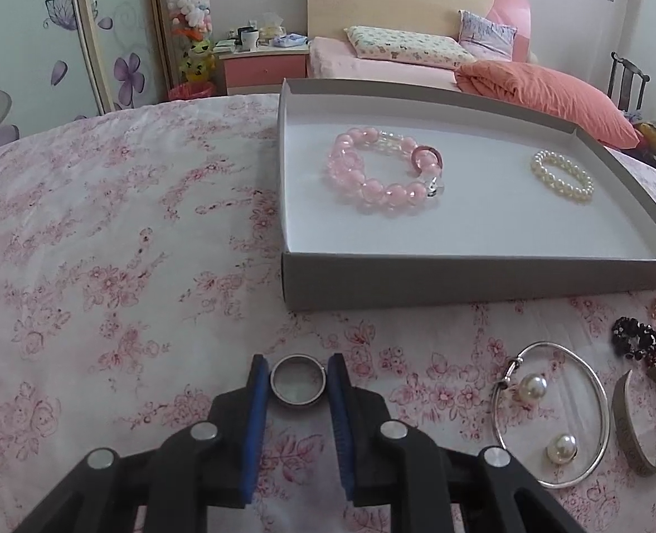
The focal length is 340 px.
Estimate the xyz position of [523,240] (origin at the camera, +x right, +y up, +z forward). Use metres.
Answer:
(0.122, 0.017, 0.189)

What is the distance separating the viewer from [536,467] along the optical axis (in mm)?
101

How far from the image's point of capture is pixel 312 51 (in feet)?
5.059

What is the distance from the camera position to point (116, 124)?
0.280 meters

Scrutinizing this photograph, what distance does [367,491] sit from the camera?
0.196 feet

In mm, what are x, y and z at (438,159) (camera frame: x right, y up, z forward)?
(77, 74, 222)

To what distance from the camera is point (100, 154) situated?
238 mm

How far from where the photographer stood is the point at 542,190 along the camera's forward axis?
0.759ft

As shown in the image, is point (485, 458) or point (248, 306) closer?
point (485, 458)

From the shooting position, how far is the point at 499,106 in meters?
0.281

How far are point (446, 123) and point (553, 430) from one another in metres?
0.264

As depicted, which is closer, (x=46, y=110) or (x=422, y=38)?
(x=46, y=110)

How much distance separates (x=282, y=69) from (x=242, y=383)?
184.8 cm

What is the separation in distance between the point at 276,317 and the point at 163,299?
54 millimetres

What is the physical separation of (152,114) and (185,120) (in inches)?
2.07

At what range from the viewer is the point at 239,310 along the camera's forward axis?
144 millimetres

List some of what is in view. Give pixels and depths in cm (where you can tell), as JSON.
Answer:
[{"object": "silver ring", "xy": [299, 386]}, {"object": "grey tray", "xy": [467, 272], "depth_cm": 13.2}, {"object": "white pearl bracelet", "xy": [562, 175]}, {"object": "pink bead bracelet", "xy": [378, 169]}]

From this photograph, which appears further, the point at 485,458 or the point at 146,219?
the point at 146,219
